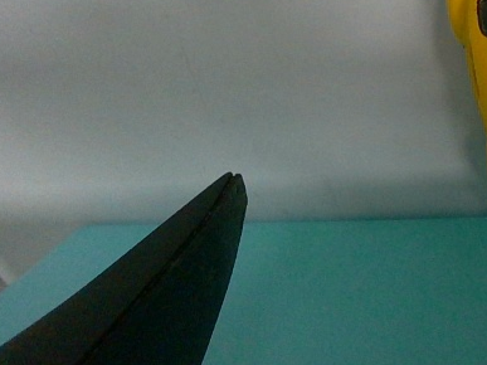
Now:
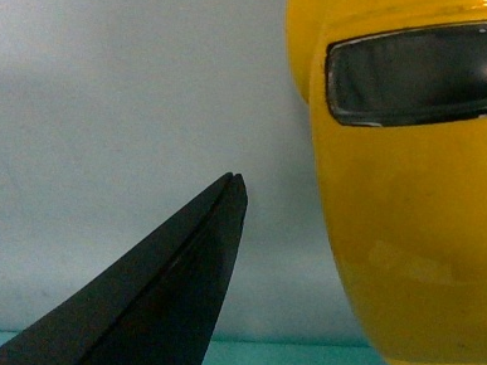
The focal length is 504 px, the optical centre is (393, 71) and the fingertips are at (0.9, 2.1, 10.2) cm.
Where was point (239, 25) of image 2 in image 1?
[403, 4]
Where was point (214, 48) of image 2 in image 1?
[390, 19]
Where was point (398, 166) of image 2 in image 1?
out of view
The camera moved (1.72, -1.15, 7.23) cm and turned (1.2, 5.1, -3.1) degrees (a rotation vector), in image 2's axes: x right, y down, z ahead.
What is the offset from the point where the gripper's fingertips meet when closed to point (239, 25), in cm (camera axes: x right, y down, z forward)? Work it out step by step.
Match in image 1: (403, 4)
Lens distortion: small
Without the rotation = (403, 4) rotated by (-1.2, -5.1, 3.1) degrees = (361, 14)
Shift in x = 361 - 239 = 122 px
Pixels from centre = 361 - 393 = -32 px
Depth = (focal length * move right - pixels from centre * move ahead) / shift = (504 * 1.72 - (-32) * 7.23) / 122 = (866.88 - (-231.36)) / 122 = 1098.24 / 122 = 9.0 cm
Right of the camera = (x - centre x) * depth / focal length = (239 - 393) * 9.0 / 504 = -2.8 cm
Down from the camera = (y - centre y) * depth / focal length = (25 - 71) * 9.0 / 504 = -0.8 cm
From the fingertips = (right, down, depth) - fingertips = (-2.8, -0.8, 9.0) - (0.9, 2.1, 10.2) = (-3.7, -2.9, -1.2) cm
Between the fingers? no
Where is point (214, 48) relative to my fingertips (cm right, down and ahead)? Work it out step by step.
Match in image 1: (390, 19)
Lens distortion: small
Without the rotation = (390, 19) rotated by (-1.2, -5.1, 3.1) degrees = (348, 28)
Shift in x = 348 - 214 = 134 px
Pixels from centre = 348 - 393 = -45 px
Depth = (focal length * move right - pixels from centre * move ahead) / shift = (504 * 1.72 - (-45) * 7.23) / 134 = (866.88 - (-325.35)) / 134 = 1192.23 / 134 = 8.9 cm
Right of the camera = (x - centre x) * depth / focal length = (214 - 393) * 8.9 / 504 = -3.2 cm
Down from the camera = (y - centre y) * depth / focal length = (48 - 71) * 8.9 / 504 = -0.4 cm
From the fingertips = (right, down, depth) - fingertips = (-3.2, -0.4, 8.9) - (0.9, 2.1, 10.2) = (-4.1, -2.5, -1.3) cm
Between the fingers? no
